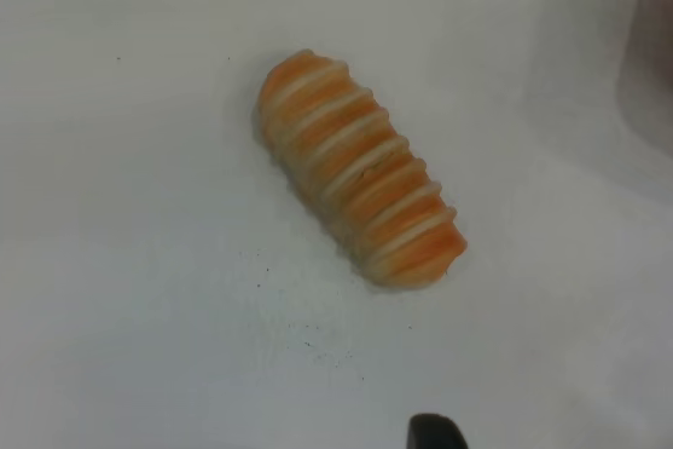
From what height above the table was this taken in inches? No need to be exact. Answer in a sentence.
The camera is at 16 inches.

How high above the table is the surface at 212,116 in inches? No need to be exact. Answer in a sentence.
It's 0 inches up.

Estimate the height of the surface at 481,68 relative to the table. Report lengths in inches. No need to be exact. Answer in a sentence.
It's 0 inches up.

